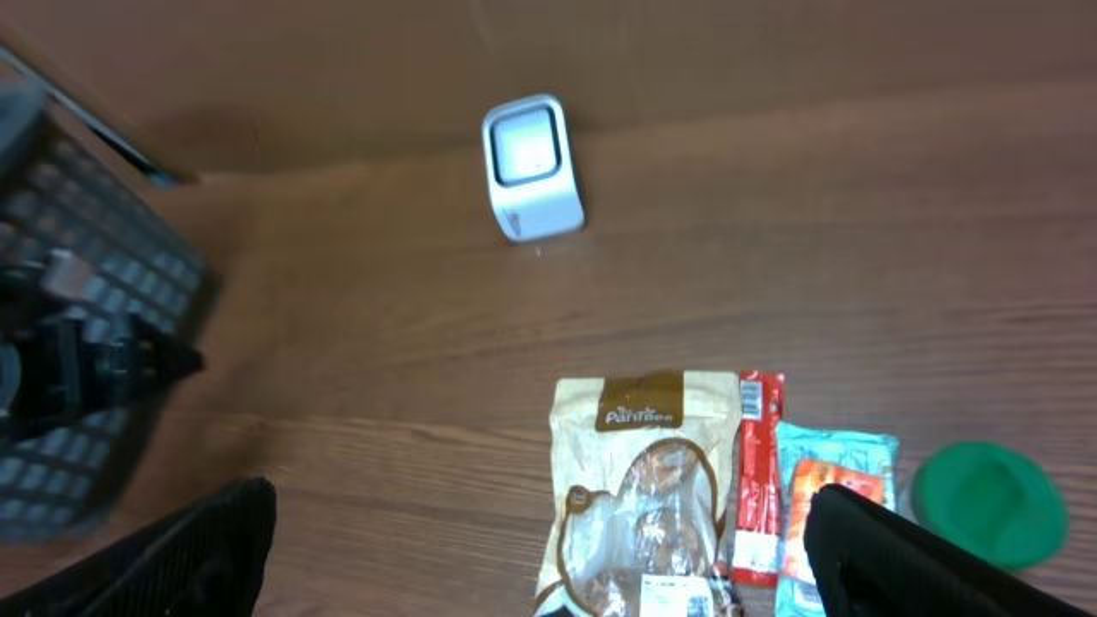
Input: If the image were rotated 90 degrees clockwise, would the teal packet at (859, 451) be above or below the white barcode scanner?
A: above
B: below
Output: B
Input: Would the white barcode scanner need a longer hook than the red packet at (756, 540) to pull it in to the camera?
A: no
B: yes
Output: B
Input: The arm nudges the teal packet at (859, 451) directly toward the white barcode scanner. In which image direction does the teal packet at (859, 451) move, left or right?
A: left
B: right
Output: A
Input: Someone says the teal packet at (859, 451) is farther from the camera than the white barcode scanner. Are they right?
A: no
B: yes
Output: A
